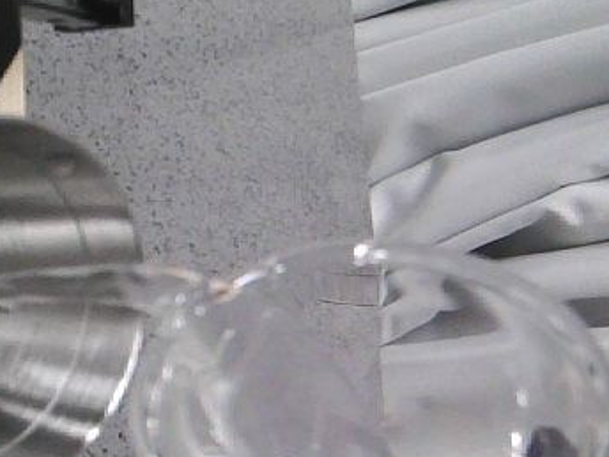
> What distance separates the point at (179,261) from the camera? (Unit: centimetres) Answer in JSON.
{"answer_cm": 39.9}
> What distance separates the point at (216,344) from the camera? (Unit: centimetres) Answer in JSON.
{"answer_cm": 10.3}
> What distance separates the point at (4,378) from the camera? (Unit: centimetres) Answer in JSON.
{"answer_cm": 12.1}
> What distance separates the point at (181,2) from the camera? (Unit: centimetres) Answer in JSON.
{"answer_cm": 43.2}
